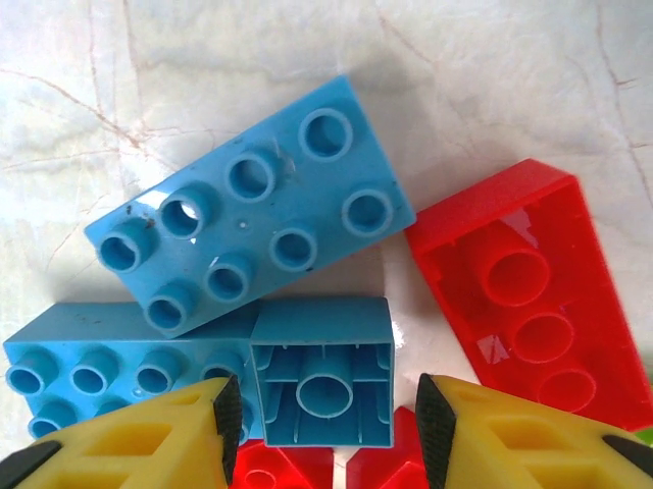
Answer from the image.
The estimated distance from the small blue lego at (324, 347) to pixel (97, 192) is 69 millimeters.
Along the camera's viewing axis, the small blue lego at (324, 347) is 95 millimeters out.
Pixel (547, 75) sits 85 millimeters from the camera.
